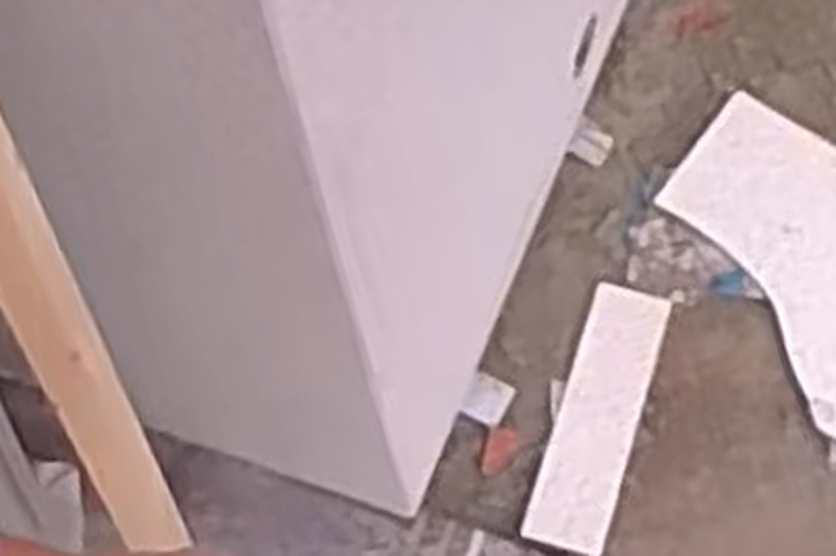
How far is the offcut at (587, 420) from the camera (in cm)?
154.5
